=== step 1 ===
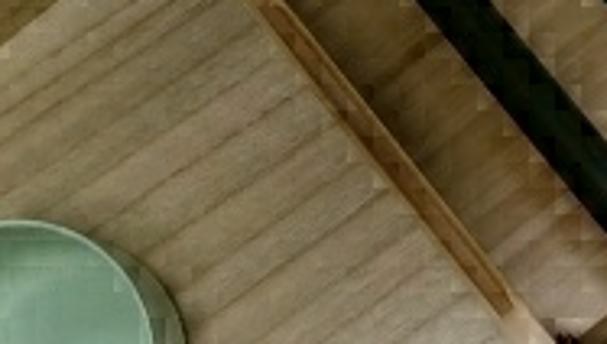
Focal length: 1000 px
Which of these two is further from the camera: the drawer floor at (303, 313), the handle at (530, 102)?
The drawer floor.
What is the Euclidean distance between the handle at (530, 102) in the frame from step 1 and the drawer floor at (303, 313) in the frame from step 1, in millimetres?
Roughly 137 mm.
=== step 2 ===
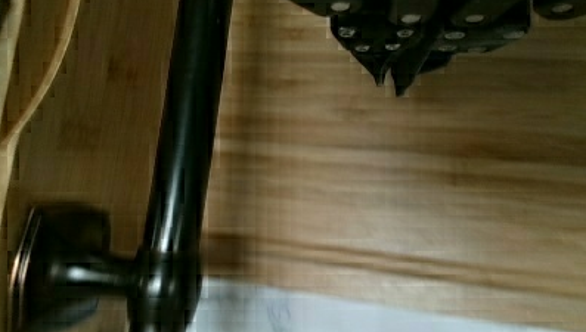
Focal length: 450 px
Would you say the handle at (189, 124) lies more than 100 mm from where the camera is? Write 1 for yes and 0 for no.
1
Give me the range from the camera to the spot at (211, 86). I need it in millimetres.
Roughly 196 mm.
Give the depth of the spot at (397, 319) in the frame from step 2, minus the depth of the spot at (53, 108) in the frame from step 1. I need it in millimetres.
-224 mm.
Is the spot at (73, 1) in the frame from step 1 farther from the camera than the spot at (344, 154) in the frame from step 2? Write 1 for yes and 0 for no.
1
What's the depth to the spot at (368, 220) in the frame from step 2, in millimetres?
Roughly 238 mm.
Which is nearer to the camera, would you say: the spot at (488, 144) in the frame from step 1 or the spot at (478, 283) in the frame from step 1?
The spot at (478, 283) in the frame from step 1.
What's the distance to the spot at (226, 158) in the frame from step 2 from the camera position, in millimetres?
Roughly 262 mm.
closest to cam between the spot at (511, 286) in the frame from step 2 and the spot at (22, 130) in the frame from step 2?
The spot at (22, 130) in the frame from step 2.
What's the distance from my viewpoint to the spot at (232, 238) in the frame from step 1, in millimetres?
Roughly 440 mm.
